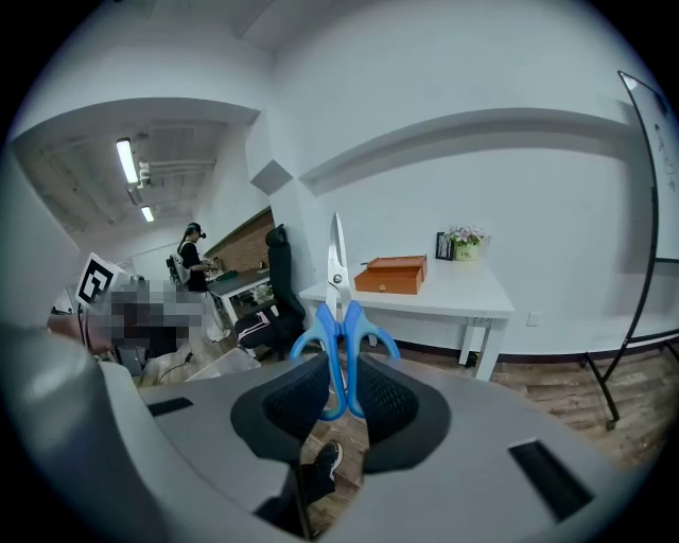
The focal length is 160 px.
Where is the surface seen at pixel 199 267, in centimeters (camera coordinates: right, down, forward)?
(-190.3, -5.9, 178.9)

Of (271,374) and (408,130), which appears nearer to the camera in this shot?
(271,374)

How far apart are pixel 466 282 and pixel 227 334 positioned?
3003 mm

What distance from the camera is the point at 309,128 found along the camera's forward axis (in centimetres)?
102.3

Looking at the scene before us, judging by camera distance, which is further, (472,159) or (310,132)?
(310,132)

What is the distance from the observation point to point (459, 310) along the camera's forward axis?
39.3 centimetres

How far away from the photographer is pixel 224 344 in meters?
1.982

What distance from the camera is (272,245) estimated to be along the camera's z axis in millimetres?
1457

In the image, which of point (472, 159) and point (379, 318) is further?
point (379, 318)

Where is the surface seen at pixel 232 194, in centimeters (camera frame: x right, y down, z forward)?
(-174.2, -127.3, 219.7)

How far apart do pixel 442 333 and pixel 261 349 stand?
1.837m

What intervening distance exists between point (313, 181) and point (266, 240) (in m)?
0.722

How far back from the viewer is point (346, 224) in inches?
50.74

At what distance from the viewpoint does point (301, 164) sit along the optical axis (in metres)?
1.160

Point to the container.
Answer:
(389, 277)

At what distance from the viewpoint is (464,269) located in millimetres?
647

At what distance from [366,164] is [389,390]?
4.237 feet

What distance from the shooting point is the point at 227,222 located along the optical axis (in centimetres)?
259.3
